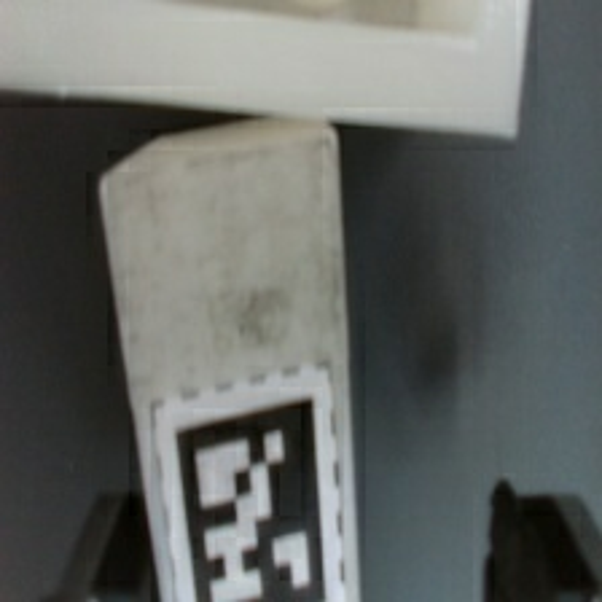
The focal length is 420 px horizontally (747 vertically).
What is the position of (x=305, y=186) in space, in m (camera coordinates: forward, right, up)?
(0.055, 0.000, 0.008)

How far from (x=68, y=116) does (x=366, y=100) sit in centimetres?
6.0

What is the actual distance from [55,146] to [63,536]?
5.0 centimetres

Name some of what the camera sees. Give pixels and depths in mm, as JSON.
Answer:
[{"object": "black-and-white tag", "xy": [251, 498], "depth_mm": 64}]

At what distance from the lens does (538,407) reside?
0.330 ft

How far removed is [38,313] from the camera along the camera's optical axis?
8.8cm

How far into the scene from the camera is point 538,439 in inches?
4.01

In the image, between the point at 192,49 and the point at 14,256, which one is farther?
the point at 14,256

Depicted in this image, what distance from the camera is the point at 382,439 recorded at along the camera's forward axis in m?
0.099

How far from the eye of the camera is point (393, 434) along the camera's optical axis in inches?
3.88

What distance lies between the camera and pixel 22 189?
8.3 cm

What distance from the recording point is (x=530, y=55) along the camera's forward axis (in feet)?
0.284

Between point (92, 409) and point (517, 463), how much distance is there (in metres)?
0.098

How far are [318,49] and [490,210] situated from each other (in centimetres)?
5.4

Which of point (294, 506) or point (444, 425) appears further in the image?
point (444, 425)

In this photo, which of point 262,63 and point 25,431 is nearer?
point 262,63

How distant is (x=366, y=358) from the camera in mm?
95

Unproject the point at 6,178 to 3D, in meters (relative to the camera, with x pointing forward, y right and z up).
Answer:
(0.083, -0.058, 0.013)
